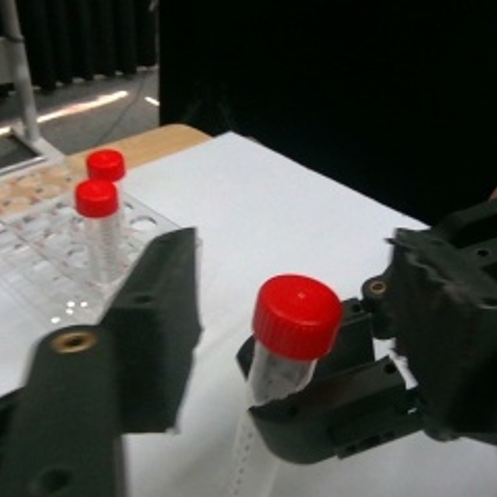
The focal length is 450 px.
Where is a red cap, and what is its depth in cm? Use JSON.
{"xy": [297, 315], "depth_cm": 10.3}
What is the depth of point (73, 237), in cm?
28.4
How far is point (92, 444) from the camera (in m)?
0.05
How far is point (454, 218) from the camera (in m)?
0.15
